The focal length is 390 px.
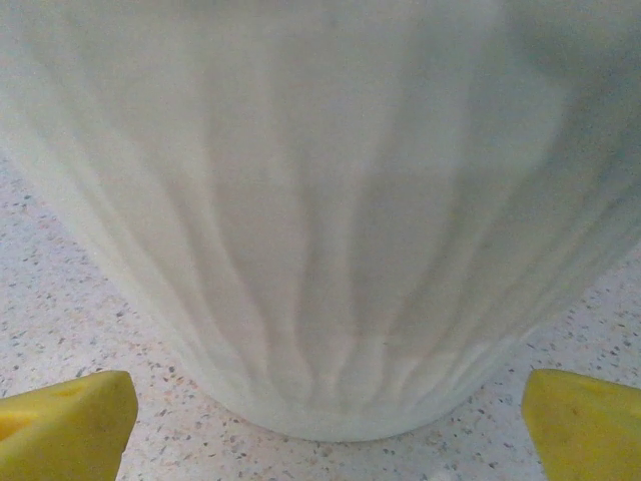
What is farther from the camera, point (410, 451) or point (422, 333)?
point (410, 451)

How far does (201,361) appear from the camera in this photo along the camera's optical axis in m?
0.138

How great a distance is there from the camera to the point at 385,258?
0.257ft

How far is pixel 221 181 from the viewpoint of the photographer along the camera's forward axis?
0.066m

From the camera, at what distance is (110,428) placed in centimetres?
8.4

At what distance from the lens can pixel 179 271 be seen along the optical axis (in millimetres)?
89

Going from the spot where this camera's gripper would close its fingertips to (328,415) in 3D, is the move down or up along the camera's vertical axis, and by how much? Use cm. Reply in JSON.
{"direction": "down", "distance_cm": 3.2}

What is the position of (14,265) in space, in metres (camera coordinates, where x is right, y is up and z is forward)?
(-0.199, -0.013, 0.251)

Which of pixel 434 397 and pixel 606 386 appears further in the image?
pixel 434 397

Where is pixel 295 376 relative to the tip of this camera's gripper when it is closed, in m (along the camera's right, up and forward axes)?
(-0.010, -0.008, 0.033)

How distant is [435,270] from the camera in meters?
0.081

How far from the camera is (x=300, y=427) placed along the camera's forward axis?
0.556 ft

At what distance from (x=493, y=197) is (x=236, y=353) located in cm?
8.7

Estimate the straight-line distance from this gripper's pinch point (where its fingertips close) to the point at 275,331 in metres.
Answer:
0.021

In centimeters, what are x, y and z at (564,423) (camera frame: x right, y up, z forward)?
(4.9, -3.6, 7.9)

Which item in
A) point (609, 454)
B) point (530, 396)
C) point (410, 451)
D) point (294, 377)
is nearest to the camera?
point (609, 454)

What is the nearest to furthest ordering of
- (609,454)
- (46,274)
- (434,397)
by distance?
(609,454) < (434,397) < (46,274)

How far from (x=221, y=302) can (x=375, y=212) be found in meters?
0.047

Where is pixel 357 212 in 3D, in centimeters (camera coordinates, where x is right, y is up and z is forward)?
(0.6, 0.6, 6.9)

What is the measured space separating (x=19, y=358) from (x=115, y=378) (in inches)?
6.75

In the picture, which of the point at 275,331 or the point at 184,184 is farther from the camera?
the point at 275,331

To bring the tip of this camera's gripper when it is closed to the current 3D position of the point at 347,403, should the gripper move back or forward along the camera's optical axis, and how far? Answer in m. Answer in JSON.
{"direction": "forward", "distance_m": 0.049}

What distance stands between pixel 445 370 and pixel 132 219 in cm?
10.1

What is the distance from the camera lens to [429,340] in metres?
0.105

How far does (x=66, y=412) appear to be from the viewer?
2.79 inches

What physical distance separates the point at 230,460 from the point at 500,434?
12.7 cm

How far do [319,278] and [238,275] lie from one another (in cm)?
1.8
